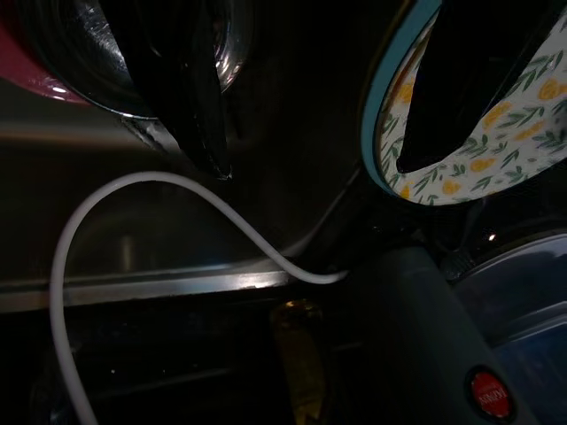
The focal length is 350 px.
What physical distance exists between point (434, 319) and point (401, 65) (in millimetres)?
265

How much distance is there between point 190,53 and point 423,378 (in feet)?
1.130

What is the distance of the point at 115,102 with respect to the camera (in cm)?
31.8

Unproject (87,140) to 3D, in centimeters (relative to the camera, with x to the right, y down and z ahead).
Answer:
(-22.0, -9.0, 39.9)

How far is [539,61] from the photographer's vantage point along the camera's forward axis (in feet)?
0.619

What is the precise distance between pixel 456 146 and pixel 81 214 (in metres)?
0.357

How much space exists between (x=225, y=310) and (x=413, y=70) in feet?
1.106

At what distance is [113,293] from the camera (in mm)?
348

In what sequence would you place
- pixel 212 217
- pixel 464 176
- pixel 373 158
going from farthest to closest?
pixel 212 217 → pixel 464 176 → pixel 373 158

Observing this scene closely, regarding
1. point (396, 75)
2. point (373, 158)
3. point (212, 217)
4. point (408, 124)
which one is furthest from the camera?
point (212, 217)

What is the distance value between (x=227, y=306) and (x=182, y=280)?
0.072 meters

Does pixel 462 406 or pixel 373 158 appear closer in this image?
pixel 373 158

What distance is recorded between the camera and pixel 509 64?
0.068 m

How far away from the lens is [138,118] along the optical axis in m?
0.332

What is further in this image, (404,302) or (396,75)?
(404,302)

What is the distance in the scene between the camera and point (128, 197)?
39.4cm

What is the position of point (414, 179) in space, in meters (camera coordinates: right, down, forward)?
(0.092, -0.027, 0.240)

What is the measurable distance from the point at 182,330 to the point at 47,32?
0.322m

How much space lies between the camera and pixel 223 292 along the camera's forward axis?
15.65 inches

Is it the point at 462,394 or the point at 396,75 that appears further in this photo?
the point at 462,394

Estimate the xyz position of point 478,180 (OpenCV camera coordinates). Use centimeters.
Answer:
(15.2, -2.9, 26.5)

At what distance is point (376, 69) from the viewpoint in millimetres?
160

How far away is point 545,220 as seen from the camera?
1.566ft
